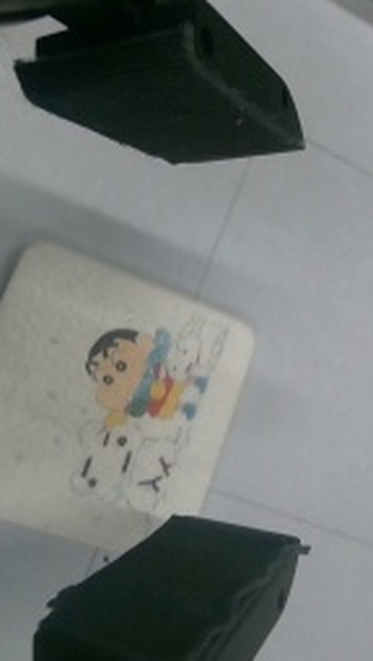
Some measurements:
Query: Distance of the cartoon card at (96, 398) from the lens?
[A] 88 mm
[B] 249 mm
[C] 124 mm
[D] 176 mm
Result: [C] 124 mm
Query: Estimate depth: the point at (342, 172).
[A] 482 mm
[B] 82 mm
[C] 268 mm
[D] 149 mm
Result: [D] 149 mm
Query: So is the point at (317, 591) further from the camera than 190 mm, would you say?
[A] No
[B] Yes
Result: [A] No
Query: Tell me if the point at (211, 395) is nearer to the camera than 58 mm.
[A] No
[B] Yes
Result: [A] No
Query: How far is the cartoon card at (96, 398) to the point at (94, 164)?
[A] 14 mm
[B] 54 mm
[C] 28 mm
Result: [B] 54 mm
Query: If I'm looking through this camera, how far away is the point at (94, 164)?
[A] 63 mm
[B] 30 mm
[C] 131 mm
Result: [C] 131 mm
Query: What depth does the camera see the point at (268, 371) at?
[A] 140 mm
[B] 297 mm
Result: [A] 140 mm
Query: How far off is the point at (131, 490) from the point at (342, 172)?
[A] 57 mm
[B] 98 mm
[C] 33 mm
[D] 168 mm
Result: [B] 98 mm
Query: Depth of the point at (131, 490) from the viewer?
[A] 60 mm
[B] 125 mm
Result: [B] 125 mm
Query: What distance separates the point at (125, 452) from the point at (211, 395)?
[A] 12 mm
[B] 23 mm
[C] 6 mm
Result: [B] 23 mm
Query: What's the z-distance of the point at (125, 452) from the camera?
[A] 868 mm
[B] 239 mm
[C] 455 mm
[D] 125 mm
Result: [D] 125 mm
